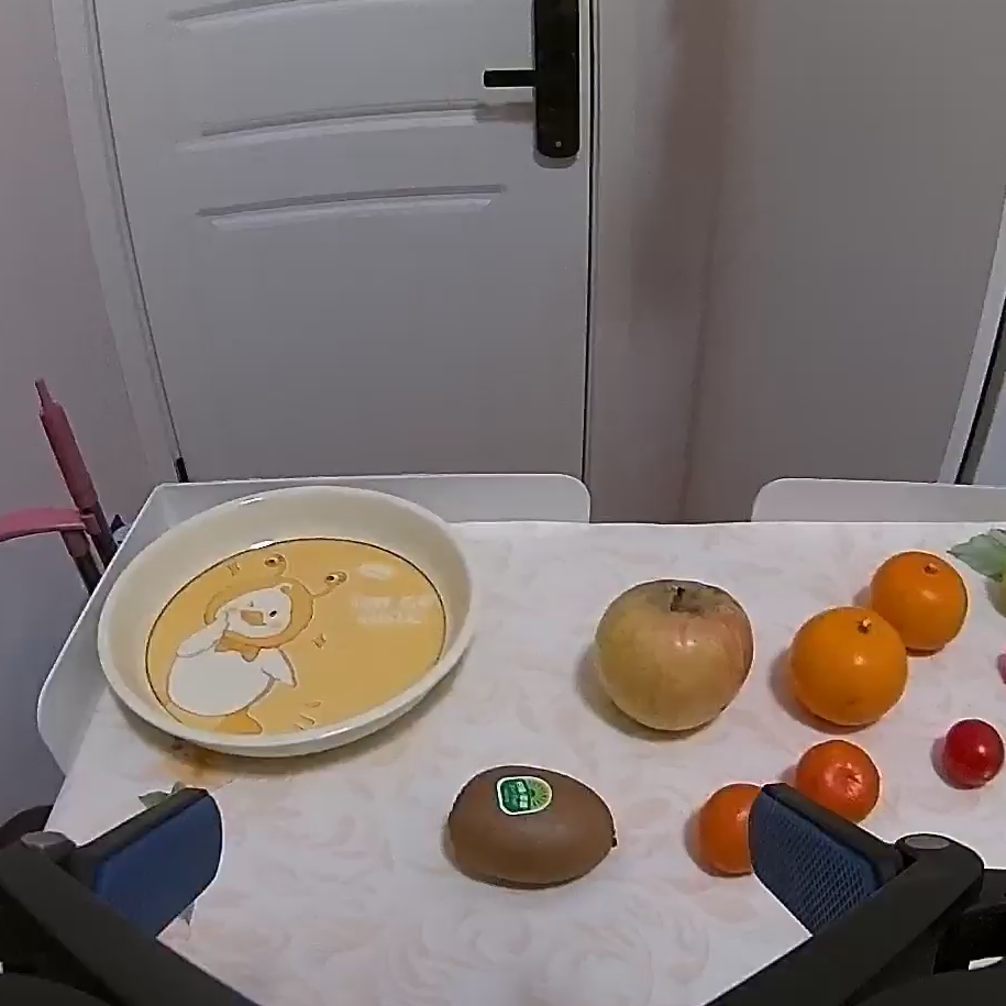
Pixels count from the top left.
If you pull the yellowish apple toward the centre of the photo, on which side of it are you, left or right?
left
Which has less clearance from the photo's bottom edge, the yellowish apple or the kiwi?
the kiwi
